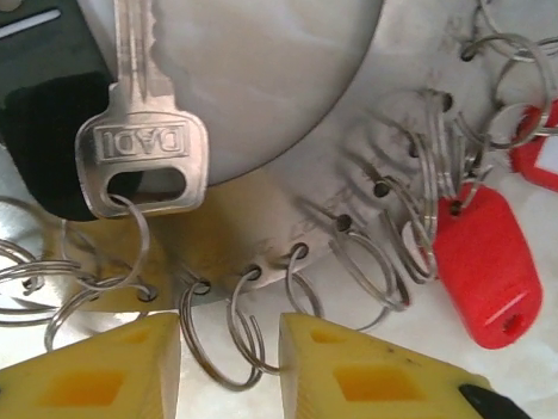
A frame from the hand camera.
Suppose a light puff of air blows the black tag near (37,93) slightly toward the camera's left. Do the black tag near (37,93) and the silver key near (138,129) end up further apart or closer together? further apart
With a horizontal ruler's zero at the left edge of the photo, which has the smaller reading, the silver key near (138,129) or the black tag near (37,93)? the black tag
